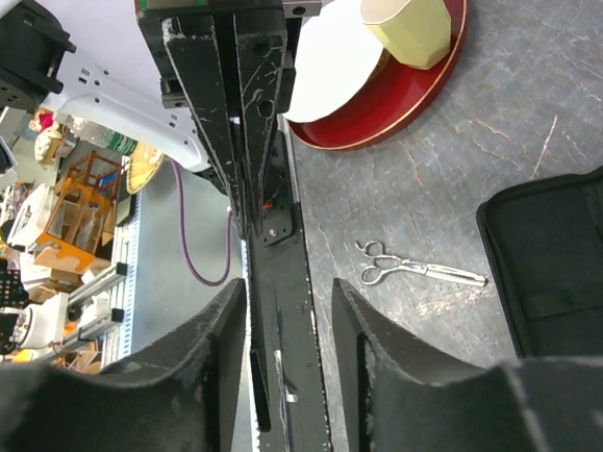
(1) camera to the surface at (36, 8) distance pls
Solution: 39.5 centimetres
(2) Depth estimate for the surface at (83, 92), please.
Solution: 42.4 centimetres
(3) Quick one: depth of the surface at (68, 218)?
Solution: 255.1 centimetres
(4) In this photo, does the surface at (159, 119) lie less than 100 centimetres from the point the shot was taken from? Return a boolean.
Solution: True
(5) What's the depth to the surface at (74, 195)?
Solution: 265.8 centimetres
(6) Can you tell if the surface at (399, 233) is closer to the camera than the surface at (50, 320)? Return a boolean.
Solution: True
